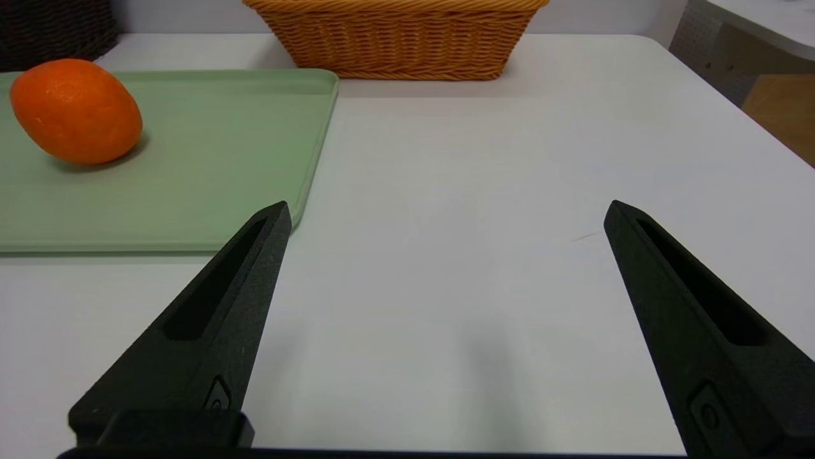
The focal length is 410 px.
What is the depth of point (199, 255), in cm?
25.9
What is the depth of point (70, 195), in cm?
30.1
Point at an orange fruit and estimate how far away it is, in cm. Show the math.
Location: (77, 111)
Endpoints: (37, 144), (117, 78)
Apparent size = sqrt((117 - 37)^2 + (144 - 78)^2) = 104 px
True size ≈ 7.2 cm
Distance = focal length * true size / apparent size = 410 * 7.2 / 104 = 28.4 cm
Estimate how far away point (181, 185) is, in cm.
30.9
